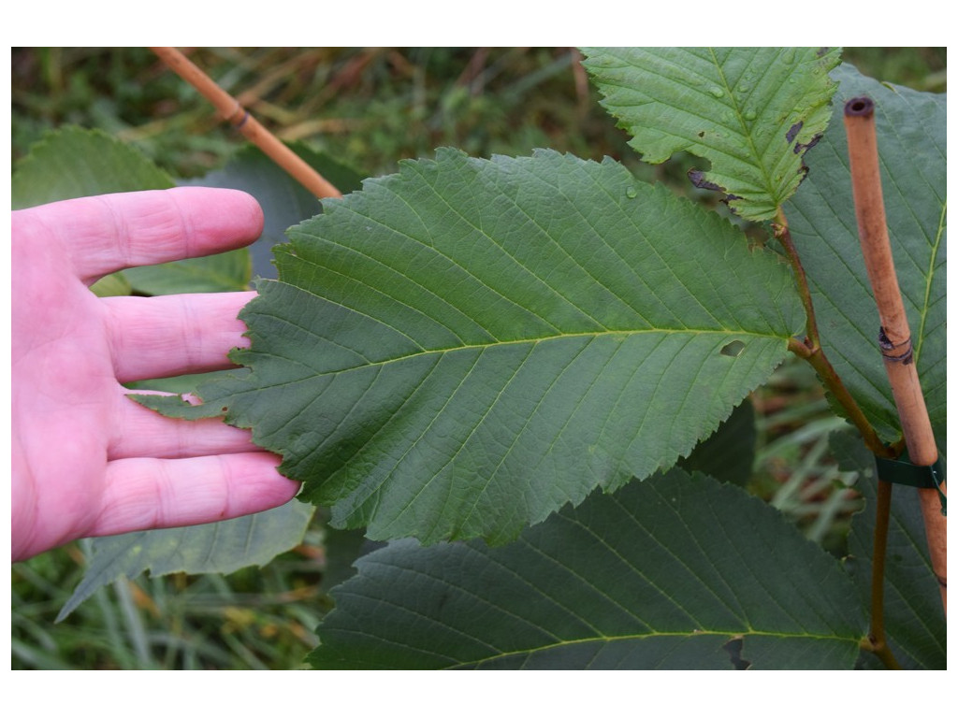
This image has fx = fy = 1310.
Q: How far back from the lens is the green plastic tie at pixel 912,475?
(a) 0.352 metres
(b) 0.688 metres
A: a
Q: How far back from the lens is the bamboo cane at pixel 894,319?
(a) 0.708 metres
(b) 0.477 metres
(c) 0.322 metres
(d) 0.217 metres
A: c
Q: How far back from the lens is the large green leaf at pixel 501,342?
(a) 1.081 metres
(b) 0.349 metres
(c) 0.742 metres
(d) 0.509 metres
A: b
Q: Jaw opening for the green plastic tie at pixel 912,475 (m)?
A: 0.006 metres
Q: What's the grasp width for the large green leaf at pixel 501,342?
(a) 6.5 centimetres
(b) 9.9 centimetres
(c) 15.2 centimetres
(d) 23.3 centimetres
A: b
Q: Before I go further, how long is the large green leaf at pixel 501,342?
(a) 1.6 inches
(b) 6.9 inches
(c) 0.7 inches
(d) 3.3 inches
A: b
